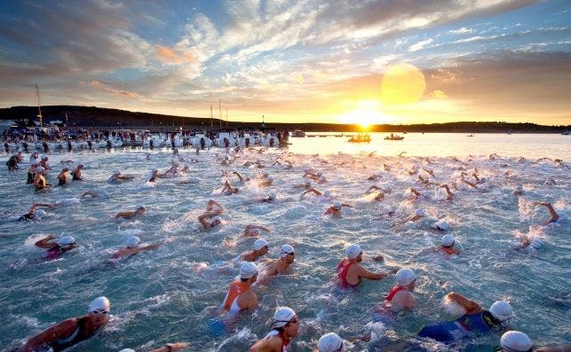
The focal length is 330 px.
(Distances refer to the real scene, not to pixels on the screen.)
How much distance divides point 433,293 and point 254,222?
6.39m

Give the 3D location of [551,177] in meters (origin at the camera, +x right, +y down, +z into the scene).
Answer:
(15.76, 0.11, 19.64)

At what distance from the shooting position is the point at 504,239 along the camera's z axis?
9680 mm

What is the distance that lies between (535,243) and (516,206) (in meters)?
5.48

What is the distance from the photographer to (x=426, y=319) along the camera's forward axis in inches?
222

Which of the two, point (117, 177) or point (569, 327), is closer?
point (569, 327)

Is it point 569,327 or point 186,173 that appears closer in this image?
point 569,327

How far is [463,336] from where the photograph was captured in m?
4.98

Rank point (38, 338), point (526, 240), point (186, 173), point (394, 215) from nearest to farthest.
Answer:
point (38, 338) < point (526, 240) < point (394, 215) < point (186, 173)

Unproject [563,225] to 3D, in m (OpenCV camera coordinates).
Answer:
(9.03, 1.62, 10.79)

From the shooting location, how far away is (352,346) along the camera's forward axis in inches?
197

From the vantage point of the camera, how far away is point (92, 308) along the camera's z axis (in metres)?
5.16

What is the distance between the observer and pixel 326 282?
23.3 feet

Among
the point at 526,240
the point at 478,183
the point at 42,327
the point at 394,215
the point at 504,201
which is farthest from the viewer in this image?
the point at 478,183

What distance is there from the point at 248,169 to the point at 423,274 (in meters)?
18.4

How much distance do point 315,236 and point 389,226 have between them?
8.63 feet

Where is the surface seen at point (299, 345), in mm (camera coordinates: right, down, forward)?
(214, 2558, 5008)

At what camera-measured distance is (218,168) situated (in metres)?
25.6

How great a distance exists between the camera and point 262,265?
7.29m

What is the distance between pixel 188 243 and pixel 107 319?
3.96 m

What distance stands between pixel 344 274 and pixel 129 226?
767cm

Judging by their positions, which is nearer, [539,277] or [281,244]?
[539,277]

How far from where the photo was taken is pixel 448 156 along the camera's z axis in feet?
122
